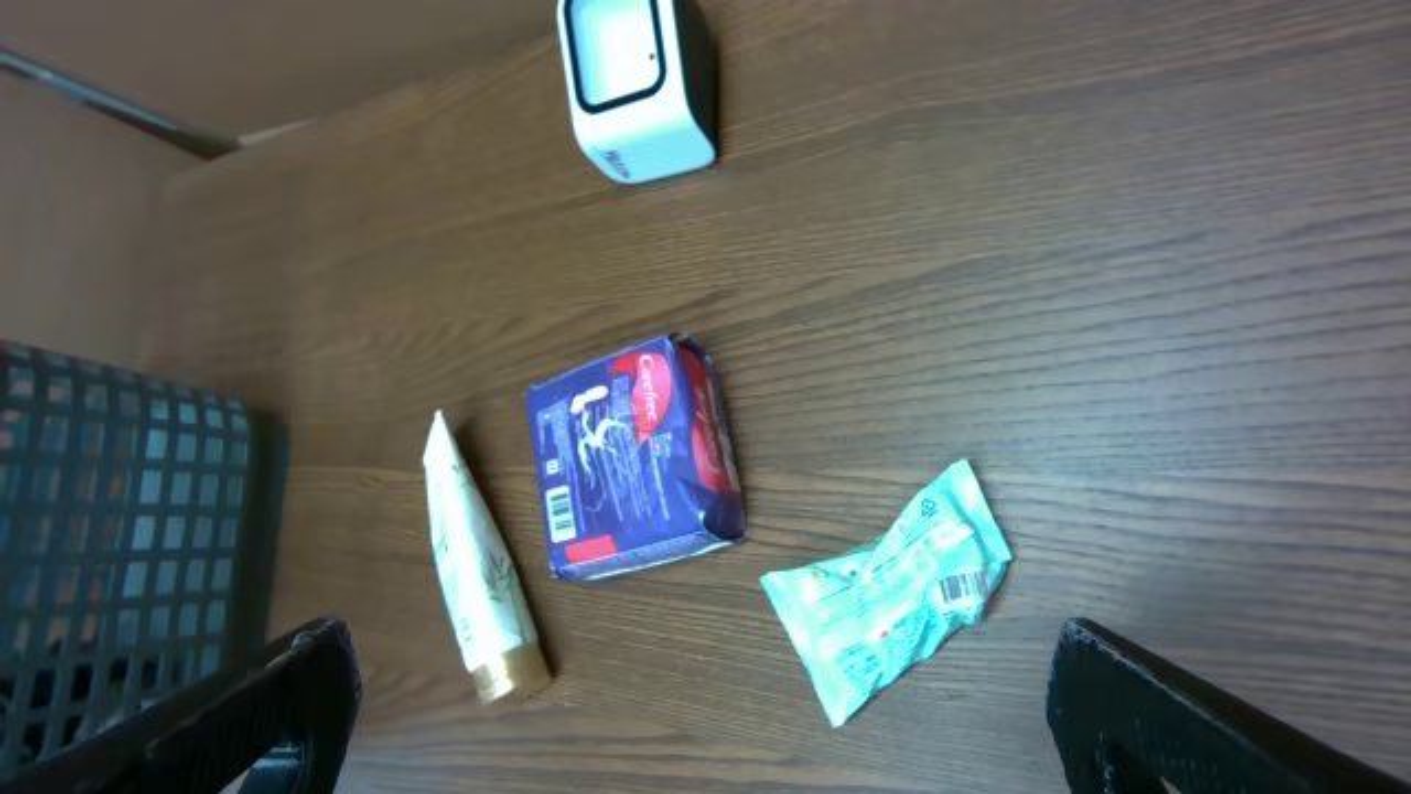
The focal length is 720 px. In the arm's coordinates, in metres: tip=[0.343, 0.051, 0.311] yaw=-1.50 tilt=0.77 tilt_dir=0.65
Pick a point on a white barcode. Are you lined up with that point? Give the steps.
White barcode: at (556, 497)
Going straight down, the gripper lands at: (984, 565)
Error right in the image: about -0.247 m
Error up in the image: about 0.037 m
Image right, in the arm's axes = (cos(yaw), sin(yaw)) = (cos(-1.50), sin(-1.50)) = (0.071, -0.997)
Image up, in the arm's axes = (-sin(yaw), cos(yaw)) = (0.997, 0.071)
Move = error right * image right + error up * image up = -0.247 * (0.071, -0.997) + 0.037 * (0.997, 0.071) = (0.019, 0.249) m
Target = tip + move = (0.343, 0.051) + (0.019, 0.249) = (0.362, 0.300) m
Length of the move = sqrt(0.019^2 + 0.249^2) = 0.250 m
Lined up (within 0.02 m)? 0.250 >= 0.02, so no
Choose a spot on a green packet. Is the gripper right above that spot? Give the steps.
Green packet: at (874, 605)
Going straight down, the gripper lands at: (984, 565)
Error right in the image: about -0.055 m
Error up in the image: about -0.021 m
Image right, in the arm's axes = (cos(yaw), sin(yaw)) = (cos(-1.50), sin(-1.50)) = (0.071, -0.997)
Image up, in the arm's axes = (-sin(yaw), cos(yaw)) = (0.997, 0.071)
Move = error right * image right + error up * image up = -0.055 * (0.071, -0.997) + (-0.021) * (0.997, 0.071) = (-0.025, 0.053) m
Target = tip + move = (0.343, 0.051) + (-0.025, 0.053) = (0.318, 0.104) m
Length of the move = sqrt((-0.025)^2 + 0.053^2) = 0.059 m
Lined up (within 0.02 m)? 0.059 >= 0.02, so no
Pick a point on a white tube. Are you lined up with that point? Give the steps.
White tube: at (492, 625)
Going straight down, the gripper lands at: (984, 565)
Error right in the image: about -0.309 m
Error up in the image: about -0.046 m
Image right, in the arm's axes = (cos(yaw), sin(yaw)) = (cos(-1.50), sin(-1.50)) = (0.071, -0.997)
Image up, in the arm's axes = (-sin(yaw), cos(yaw)) = (0.997, 0.071)
Move = error right * image right + error up * image up = -0.309 * (0.071, -0.997) + (-0.046) * (0.997, 0.071) = (-0.068, 0.305) m
Target = tip + move = (0.343, 0.051) + (-0.068, 0.305) = (0.275, 0.356) m
Length of the move = sqrt((-0.068)^2 + 0.305^2) = 0.312 m
Lined up (within 0.02 m)? 0.312 >= 0.02, so no
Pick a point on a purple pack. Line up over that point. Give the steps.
Purple pack: at (640, 484)
Going straight down, the gripper lands at: (984, 565)
Error right in the image: about -0.181 m
Error up in the image: about 0.043 m
Image right, in the arm's axes = (cos(yaw), sin(yaw)) = (cos(-1.50), sin(-1.50)) = (0.071, -0.997)
Image up, in the arm's axes = (-sin(yaw), cos(yaw)) = (0.997, 0.071)
Move = error right * image right + error up * image up = -0.181 * (0.071, -0.997) + 0.043 * (0.997, 0.071) = (0.030, 0.184) m
Target = tip + move = (0.343, 0.051) + (0.030, 0.184) = (0.373, 0.235) m
Length of the move = sqrt(0.030^2 + 0.184^2) = 0.186 m
Already lined up (within 0.02 m)? 0.186 >= 0.02, so no
